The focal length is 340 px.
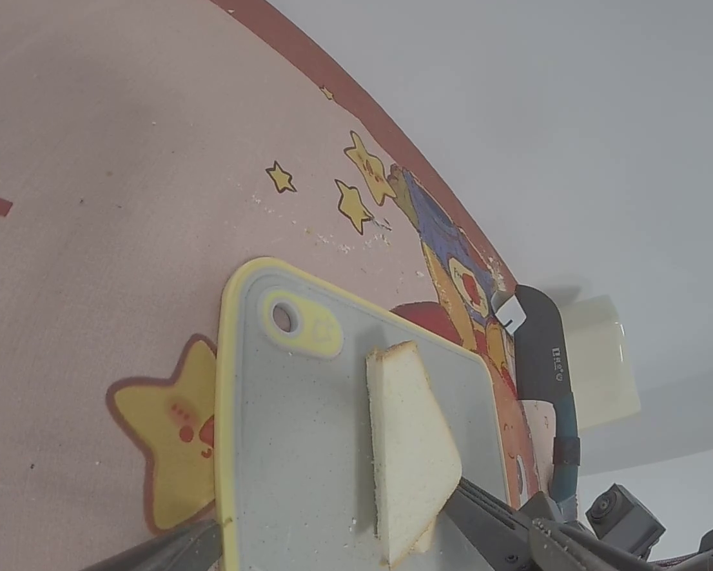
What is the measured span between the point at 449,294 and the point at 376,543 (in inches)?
8.87

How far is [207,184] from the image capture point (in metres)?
0.14

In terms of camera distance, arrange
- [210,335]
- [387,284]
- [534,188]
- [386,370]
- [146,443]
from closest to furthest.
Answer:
[146,443]
[210,335]
[386,370]
[387,284]
[534,188]

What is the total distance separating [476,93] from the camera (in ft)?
1.17

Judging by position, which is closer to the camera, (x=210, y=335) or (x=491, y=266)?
(x=210, y=335)

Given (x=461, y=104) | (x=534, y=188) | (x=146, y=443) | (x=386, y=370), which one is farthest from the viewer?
(x=534, y=188)

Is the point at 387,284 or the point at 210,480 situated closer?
the point at 210,480

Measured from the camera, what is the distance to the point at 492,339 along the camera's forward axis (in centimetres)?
35.6

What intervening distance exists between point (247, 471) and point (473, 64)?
16.50 inches

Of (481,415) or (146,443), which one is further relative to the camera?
(481,415)

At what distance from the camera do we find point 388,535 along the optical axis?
0.348ft

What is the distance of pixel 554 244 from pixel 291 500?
1.923 ft

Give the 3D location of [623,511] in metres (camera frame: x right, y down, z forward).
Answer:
(0.165, 0.127, 0.136)

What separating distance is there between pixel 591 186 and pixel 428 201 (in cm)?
28.2

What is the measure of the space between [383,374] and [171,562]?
0.354 ft

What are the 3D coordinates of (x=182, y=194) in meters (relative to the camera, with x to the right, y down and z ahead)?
(-0.069, -0.039, 0.127)

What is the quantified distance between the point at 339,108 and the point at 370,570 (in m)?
0.33

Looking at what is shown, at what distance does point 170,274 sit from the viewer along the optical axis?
10.9 centimetres

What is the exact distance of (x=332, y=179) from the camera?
0.22 m

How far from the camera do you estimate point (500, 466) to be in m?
0.24

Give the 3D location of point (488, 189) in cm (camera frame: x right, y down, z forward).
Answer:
(18.5, -14.2, 46.2)

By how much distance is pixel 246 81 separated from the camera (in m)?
0.20

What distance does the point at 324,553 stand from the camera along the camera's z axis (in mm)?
98
